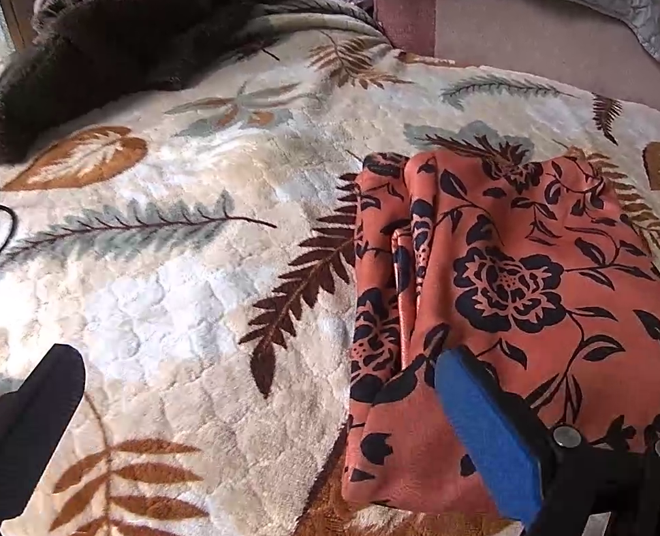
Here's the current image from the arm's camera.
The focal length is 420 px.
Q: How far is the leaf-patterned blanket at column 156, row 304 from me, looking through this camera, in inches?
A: 10.1 in
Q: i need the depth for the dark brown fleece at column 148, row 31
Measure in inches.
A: 17.0 in
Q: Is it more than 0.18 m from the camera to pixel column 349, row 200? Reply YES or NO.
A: YES
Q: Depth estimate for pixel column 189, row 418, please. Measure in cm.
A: 21.0 cm
